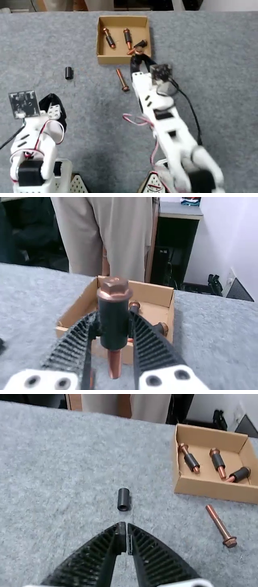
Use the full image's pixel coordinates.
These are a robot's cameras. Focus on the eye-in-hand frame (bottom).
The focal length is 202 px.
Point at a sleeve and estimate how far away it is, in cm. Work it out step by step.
Location: (123, 499)
Endpoints: (123, 487), (123, 511)
Size in the image = 511 - 487 = 24 px
True size: about 3.7 cm
Distance from the camera = focal length * true size / size in the image = 202 * 3.7 / 24 = 31.1 cm
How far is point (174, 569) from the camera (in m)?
0.093
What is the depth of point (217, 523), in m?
0.302
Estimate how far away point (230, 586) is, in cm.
25.3
